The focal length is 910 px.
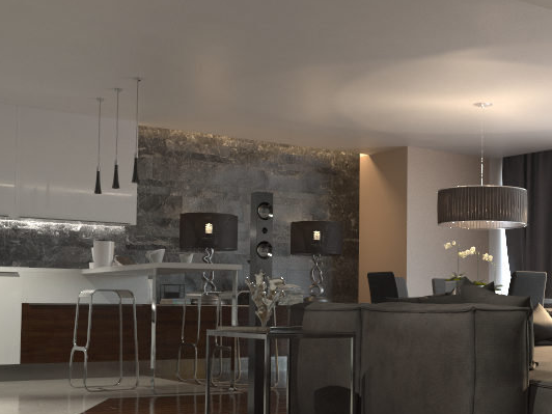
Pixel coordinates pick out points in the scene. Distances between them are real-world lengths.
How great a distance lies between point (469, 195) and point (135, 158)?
109 inches

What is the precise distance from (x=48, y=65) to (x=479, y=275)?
5.67 meters

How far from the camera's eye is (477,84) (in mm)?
7373

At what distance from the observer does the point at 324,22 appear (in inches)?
235

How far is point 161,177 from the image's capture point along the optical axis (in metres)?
9.89

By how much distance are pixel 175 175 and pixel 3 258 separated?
6.36 ft

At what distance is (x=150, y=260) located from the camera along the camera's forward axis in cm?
751

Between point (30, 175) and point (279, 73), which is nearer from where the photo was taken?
point (279, 73)

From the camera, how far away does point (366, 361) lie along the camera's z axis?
4.18 m

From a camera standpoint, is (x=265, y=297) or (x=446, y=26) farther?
(x=446, y=26)

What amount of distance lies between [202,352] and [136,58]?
330 cm

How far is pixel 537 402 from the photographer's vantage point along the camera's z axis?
341 cm

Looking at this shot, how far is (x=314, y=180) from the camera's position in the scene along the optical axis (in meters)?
10.8

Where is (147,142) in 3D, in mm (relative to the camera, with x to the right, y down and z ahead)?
(-1306, -660, 9853)

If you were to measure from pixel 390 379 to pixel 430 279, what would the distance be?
654 centimetres

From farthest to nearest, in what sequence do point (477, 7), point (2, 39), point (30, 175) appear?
1. point (30, 175)
2. point (2, 39)
3. point (477, 7)

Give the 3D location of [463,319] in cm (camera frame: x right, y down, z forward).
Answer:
(72, 43, 344)

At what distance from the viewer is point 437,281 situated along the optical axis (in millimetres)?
8815

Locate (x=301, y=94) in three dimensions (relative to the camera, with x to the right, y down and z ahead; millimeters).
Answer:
(230, -965, 8001)

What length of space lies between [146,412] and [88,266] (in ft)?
12.3

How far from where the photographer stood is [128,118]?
9323mm

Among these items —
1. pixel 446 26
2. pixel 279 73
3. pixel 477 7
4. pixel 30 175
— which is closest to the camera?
pixel 477 7

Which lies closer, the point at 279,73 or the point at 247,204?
the point at 279,73
